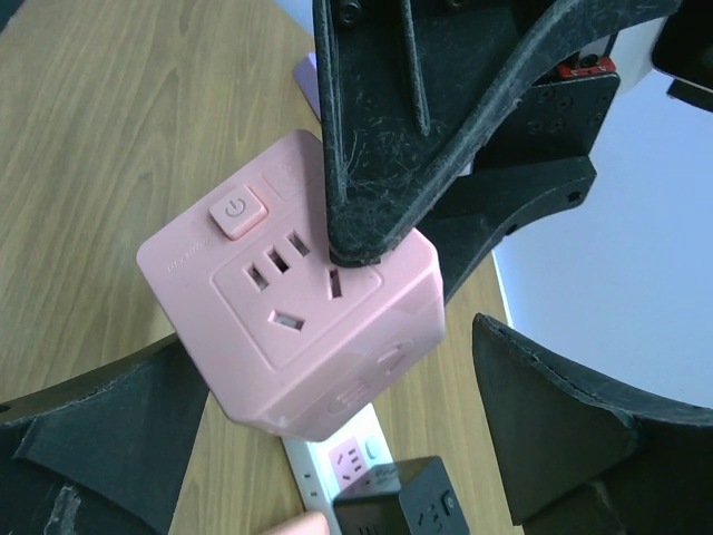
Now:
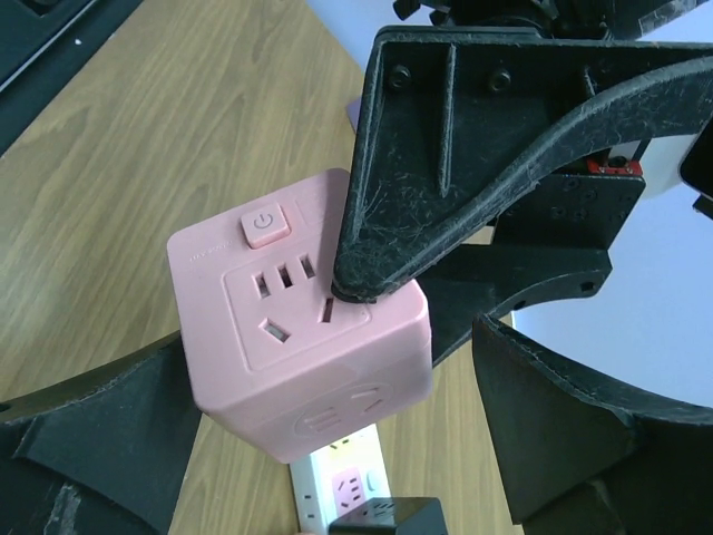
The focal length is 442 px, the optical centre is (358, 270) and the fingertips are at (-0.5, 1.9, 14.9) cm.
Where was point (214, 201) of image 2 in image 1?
[161, 188]
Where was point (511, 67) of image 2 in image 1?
out of view
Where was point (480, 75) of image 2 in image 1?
out of view
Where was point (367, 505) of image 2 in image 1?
[369, 474]
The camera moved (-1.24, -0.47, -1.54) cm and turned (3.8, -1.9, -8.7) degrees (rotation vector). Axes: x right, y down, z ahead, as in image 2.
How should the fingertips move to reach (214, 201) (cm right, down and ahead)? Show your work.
Match in image 1: (161, 188)
Lens distortion: small, but the shift is too small to rely on once the turn is undone
Depth by eye: about 35.4 cm
Right of the camera = (x - centre x) * depth / focal length = (214 - 358) * 35.4 / 442 = -11.5 cm
Down from the camera = (y - centre y) * depth / focal length = (201 - 270) * 35.4 / 442 = -5.5 cm
From the fingertips = (right, down, depth) - fingertips = (-11.5, -5.5, 35.4) - (-0.5, 1.9, 14.9) = (-11.0, -7.4, 20.5) cm
Between the fingers? no
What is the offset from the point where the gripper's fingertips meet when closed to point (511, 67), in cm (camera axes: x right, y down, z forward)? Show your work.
Match in image 1: out of view, so can't triangulate
Depth by eye: about 13.0 cm
Right of the camera = (x - centre x) * depth / focal length = (511 - 358) * 13.0 / 442 = 4.5 cm
Down from the camera = (y - centre y) * depth / focal length = (67 - 270) * 13.0 / 442 = -6.0 cm
From the fingertips = (right, down, depth) - fingertips = (4.5, -6.0, 13.0) - (-0.5, 1.9, 14.9) = (5.0, -7.9, -1.9) cm
Between the fingers? no
